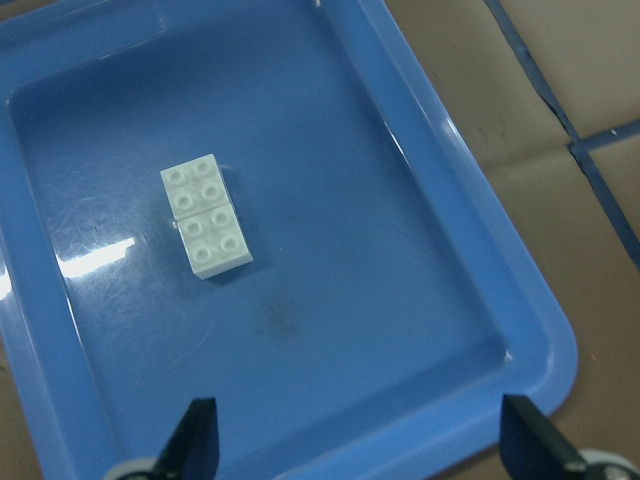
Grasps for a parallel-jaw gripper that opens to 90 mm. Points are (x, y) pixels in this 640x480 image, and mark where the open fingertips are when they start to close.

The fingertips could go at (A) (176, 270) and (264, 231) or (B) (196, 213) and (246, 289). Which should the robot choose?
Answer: A

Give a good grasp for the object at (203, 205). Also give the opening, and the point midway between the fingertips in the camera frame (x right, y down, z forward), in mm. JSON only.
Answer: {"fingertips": [[164, 236], [252, 203]], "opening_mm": 55, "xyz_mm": [-67, -12, 276]}

